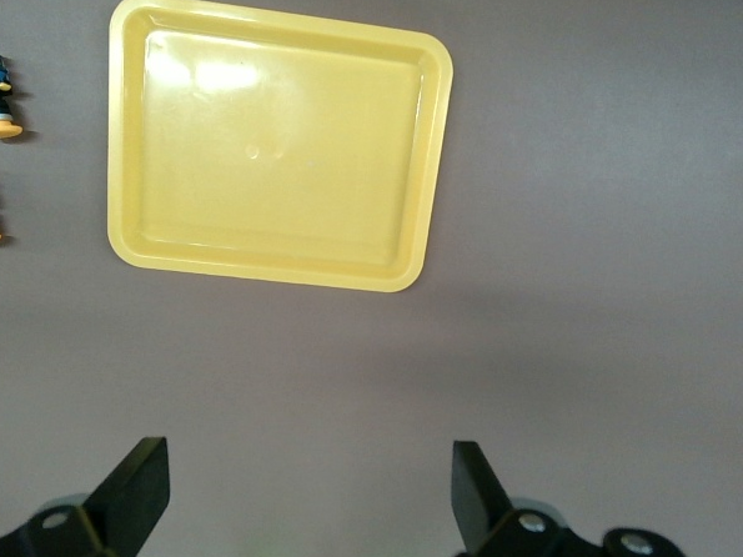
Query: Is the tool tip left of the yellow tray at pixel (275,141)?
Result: Nope
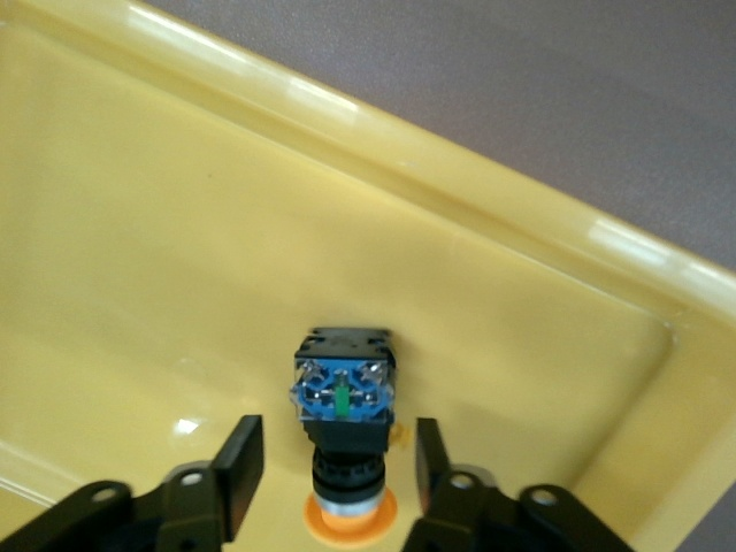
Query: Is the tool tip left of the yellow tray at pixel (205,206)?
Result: Nope
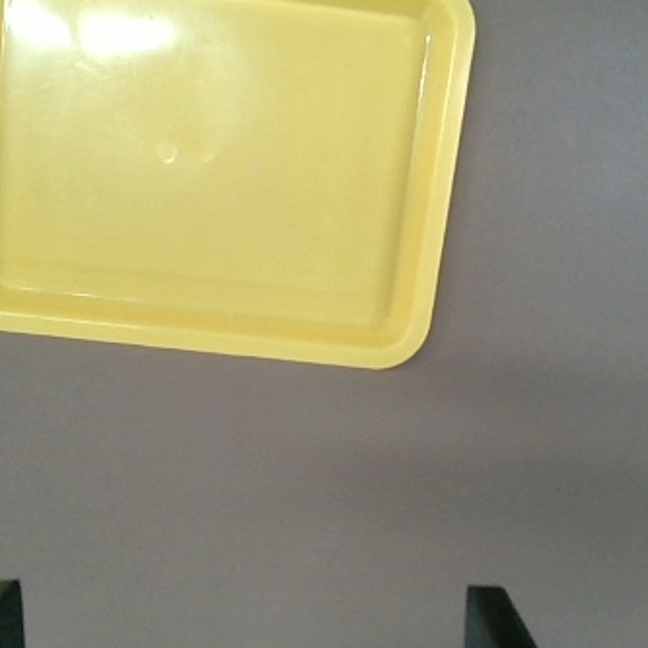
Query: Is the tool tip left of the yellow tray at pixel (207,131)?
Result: Nope
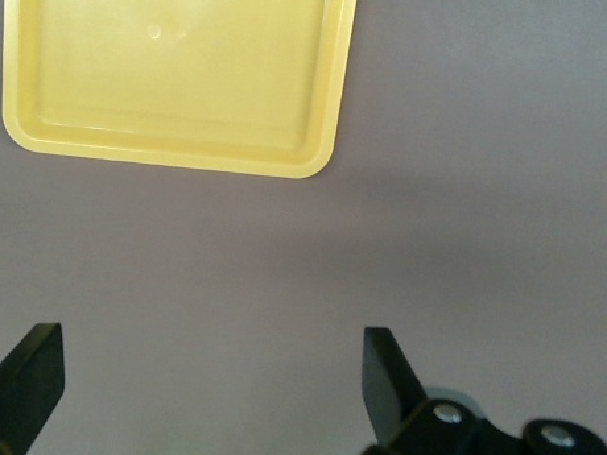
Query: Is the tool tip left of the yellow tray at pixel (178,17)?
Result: Nope
